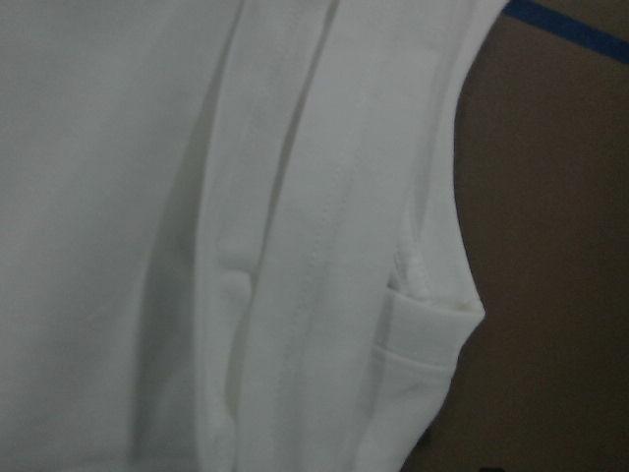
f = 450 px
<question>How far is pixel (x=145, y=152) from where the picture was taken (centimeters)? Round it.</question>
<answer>14</answer>
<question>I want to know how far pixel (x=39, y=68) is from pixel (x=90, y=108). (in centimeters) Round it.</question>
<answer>2</answer>
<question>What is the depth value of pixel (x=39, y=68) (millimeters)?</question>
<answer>138</answer>
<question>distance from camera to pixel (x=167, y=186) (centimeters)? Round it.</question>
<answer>14</answer>
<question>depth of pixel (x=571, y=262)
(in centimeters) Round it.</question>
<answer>18</answer>
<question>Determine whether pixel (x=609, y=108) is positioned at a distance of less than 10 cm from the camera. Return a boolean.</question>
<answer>False</answer>
